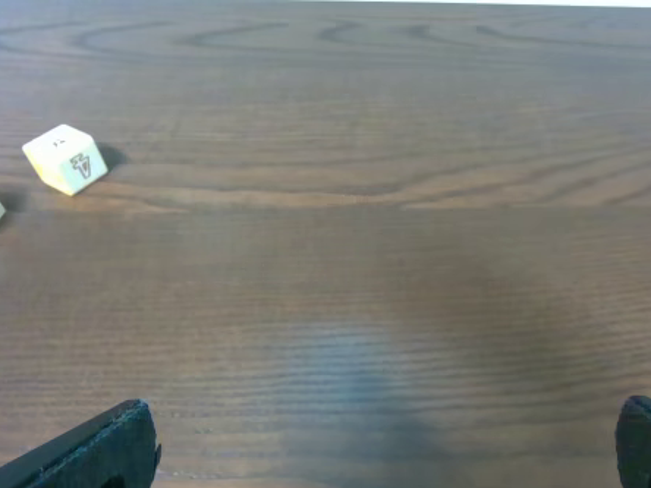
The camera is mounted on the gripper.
Distance of the block at pixel x=65, y=159 from the lens (m)? Digits only. -> 0.296
open gripper how much for the block at pixel x=65, y=159 (m)? Digits only. -> 0.041
